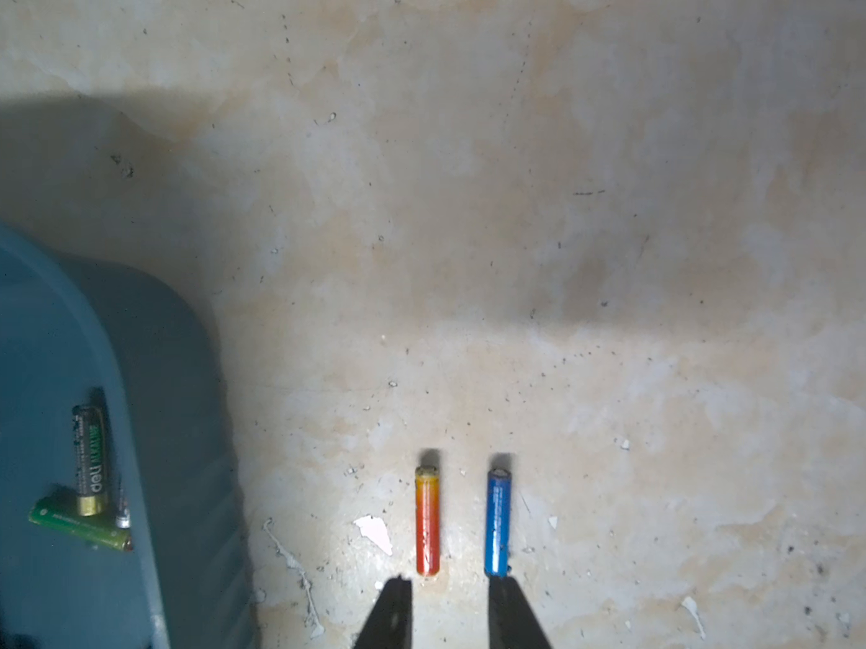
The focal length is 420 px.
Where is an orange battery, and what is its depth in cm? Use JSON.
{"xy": [425, 474], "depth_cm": 17.1}
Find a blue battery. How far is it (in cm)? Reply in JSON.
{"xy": [500, 476], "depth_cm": 17.1}
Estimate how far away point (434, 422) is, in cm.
17.7
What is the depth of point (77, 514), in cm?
17.7
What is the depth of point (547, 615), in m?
0.19
